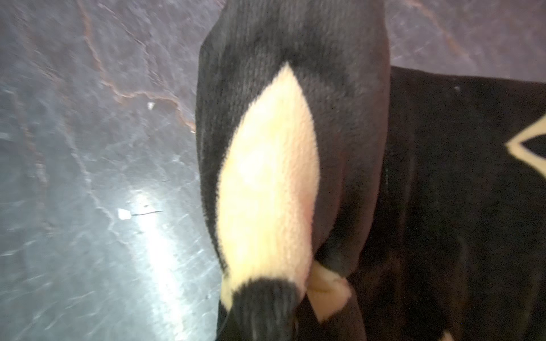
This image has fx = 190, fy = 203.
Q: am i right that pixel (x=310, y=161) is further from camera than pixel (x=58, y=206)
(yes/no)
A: No.
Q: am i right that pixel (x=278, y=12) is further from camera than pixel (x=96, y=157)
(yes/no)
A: No.
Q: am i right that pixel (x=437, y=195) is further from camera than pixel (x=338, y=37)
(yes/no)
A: Yes.
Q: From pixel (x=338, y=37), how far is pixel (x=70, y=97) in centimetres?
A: 19.8
